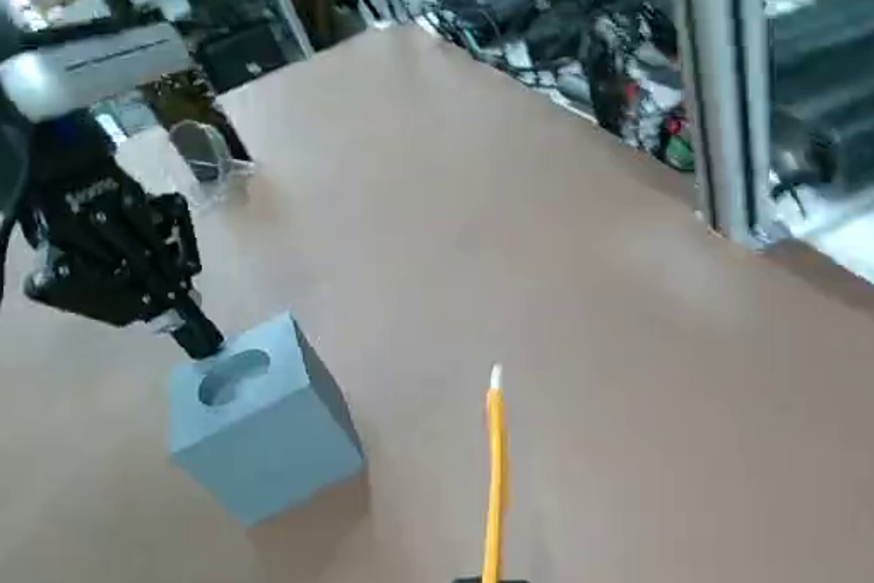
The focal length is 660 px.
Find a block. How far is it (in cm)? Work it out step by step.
Position in the image: (262, 433)
Edges: (220, 352), (296, 504)
Size in pixels = sqrt((296 - 220)**2 + (504 - 352)**2) = 170 px
True size ~ 10.9 cm
Depth = focal length * true size / size in pixels = 660 * 10.9 / 170 = 42.3 cm
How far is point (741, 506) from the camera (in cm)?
34.0
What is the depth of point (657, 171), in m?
0.60
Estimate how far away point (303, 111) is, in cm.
104.4
